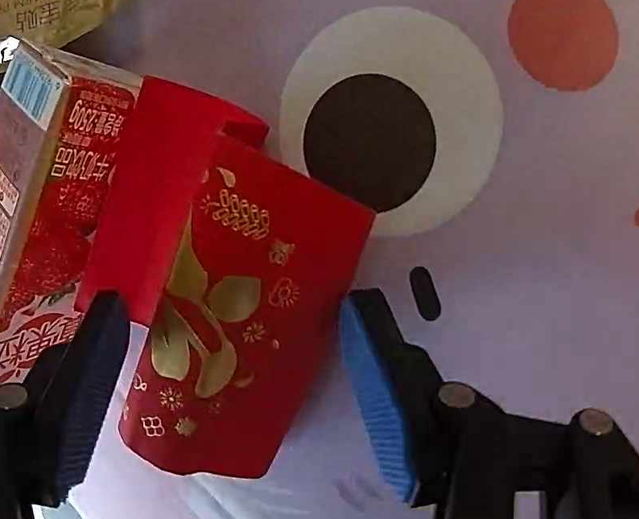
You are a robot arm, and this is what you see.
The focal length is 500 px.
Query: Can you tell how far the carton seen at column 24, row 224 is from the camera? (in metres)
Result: 0.130m
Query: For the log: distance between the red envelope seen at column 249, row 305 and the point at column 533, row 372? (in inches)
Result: 3.3in
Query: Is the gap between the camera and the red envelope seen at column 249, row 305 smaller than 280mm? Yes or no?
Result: Yes
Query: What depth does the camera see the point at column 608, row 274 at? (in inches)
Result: 4.8in
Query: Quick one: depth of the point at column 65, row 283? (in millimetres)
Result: 156mm
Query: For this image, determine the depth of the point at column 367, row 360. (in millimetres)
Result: 103mm
